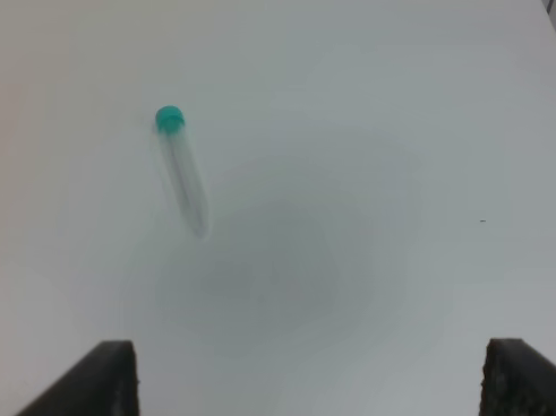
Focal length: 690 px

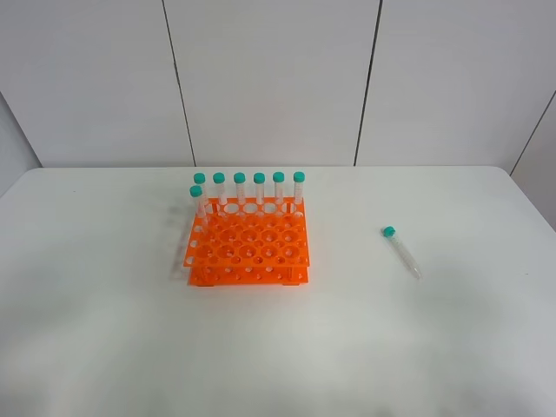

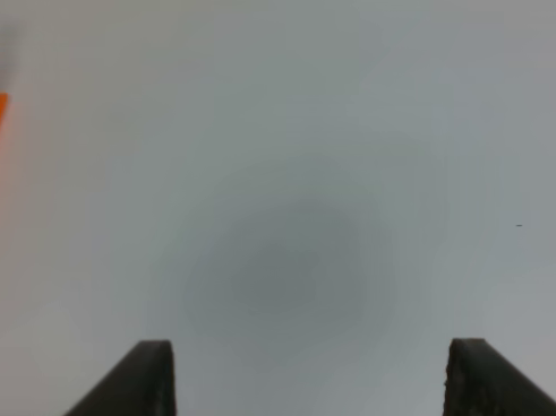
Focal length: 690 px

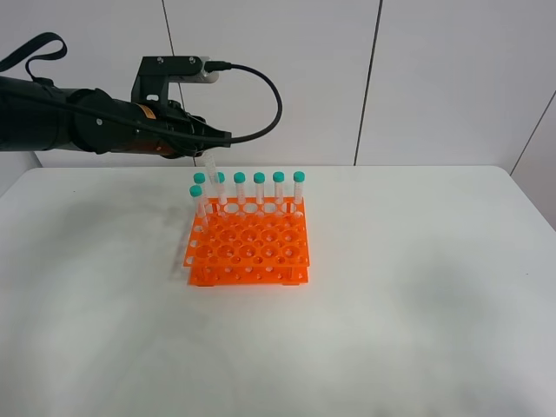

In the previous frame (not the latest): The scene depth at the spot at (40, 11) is 650 mm.
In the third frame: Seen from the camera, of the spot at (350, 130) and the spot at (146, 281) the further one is the spot at (350, 130).
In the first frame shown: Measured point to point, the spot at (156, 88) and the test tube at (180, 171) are 97 mm apart.
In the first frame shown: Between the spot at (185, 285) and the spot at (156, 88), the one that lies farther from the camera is the spot at (156, 88).
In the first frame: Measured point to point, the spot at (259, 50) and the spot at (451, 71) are 163 mm apart.
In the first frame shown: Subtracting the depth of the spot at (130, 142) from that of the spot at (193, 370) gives -122 mm.
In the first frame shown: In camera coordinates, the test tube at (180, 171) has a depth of 497 mm.
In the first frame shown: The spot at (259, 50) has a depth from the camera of 594 mm.
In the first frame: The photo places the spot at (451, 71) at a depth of 580 mm.
